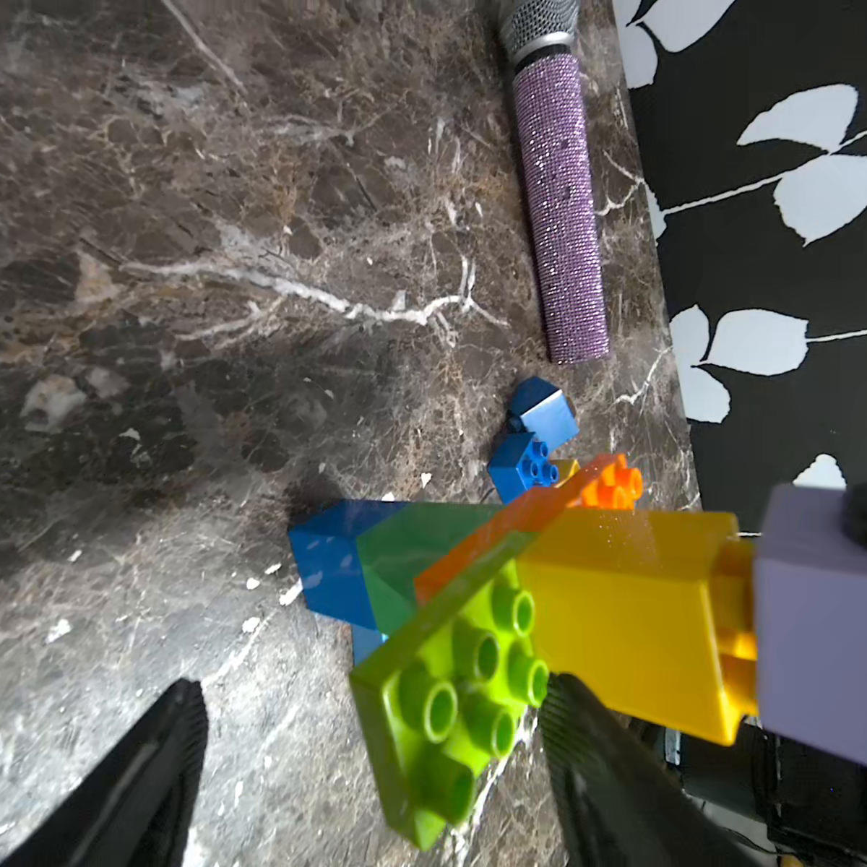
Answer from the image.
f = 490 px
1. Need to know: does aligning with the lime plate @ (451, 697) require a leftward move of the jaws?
No.
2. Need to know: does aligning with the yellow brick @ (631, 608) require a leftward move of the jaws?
No.
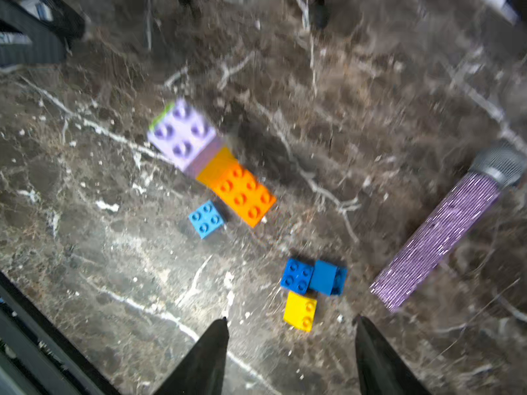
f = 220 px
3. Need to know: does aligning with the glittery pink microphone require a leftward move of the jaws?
No.
